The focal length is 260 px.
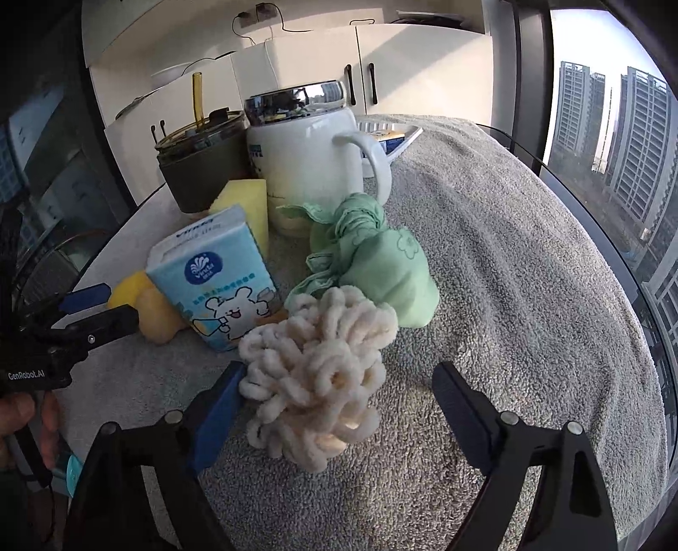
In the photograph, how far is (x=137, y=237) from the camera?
0.917 ft

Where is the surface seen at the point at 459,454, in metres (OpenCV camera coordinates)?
(0.054, 0.072, 0.093)

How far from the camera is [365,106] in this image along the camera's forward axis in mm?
600

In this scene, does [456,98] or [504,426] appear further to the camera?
[456,98]

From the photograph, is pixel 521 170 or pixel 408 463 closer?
pixel 408 463

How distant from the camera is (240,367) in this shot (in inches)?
4.03

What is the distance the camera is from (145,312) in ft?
0.442

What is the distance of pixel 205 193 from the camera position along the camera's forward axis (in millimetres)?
177

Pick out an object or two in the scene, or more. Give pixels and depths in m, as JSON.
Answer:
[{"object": "knotted green cloth", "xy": [382, 262], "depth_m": 0.105}, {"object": "cream loopy chenille ball", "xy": [316, 377], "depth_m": 0.088}, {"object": "white lidded mug", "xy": [304, 157], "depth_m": 0.154}, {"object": "blue tissue pack", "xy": [216, 275], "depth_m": 0.106}]

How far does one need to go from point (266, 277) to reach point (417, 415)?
98 mm

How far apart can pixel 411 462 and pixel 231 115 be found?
29.5 centimetres

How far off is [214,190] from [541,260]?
0.268 m

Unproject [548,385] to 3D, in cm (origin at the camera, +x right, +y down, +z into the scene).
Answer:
(11.4, 5.0, 10.1)

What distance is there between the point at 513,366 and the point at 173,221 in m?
0.380

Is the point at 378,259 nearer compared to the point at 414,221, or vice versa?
the point at 378,259

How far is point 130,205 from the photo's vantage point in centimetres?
94.3

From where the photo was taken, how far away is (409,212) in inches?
8.56

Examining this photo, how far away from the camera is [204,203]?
0.600ft
